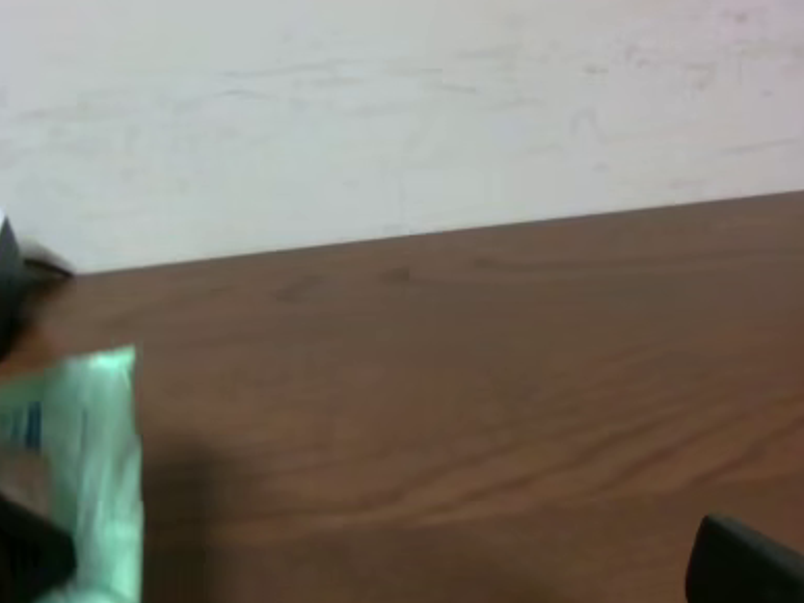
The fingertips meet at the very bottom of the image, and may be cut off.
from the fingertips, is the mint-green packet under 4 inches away No.
